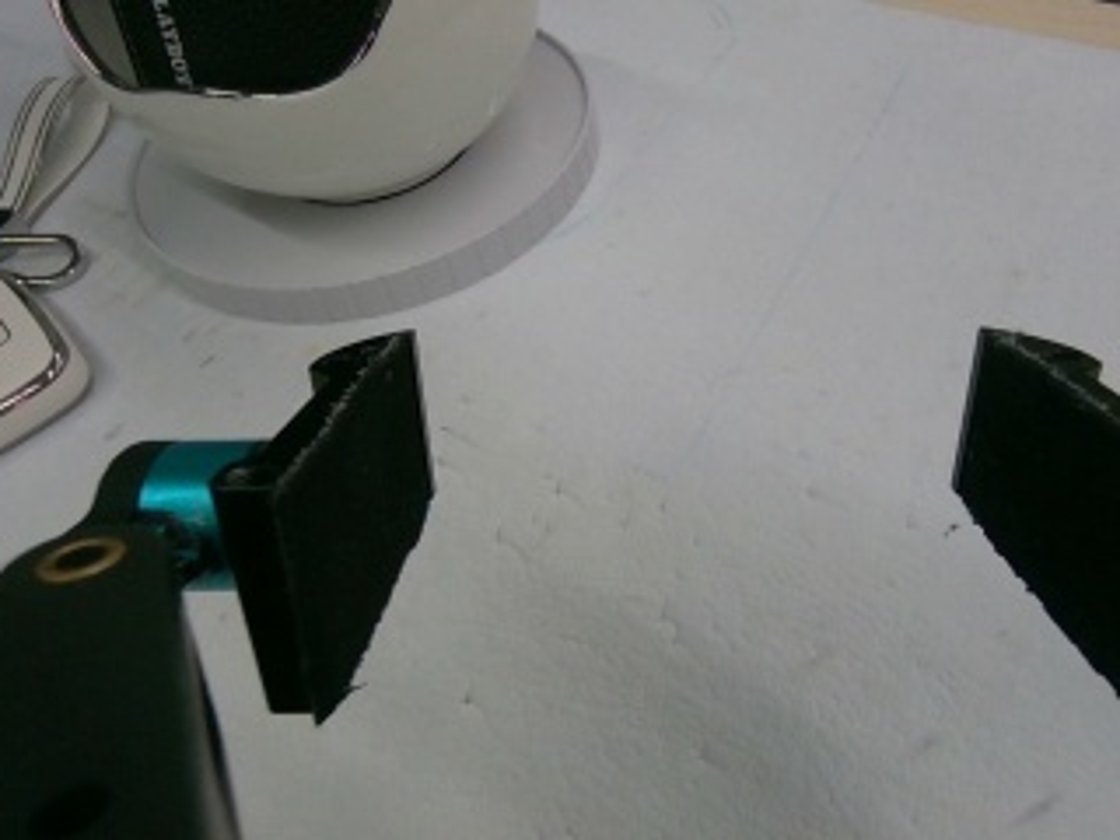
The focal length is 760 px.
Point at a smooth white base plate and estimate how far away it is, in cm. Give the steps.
Position in the image: (316, 264)
Edges: (166, 258), (594, 138)
Span in the image = √((594 - 166)² + (258 - 138)²) = 445 px
Actual span ≈ 14.6 cm
Depth = focal length · actual span / span in the image = 760 · 14.6 / 445 = 24.9 cm
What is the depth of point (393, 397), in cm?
9.7
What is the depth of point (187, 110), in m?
0.195
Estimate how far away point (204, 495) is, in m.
0.079
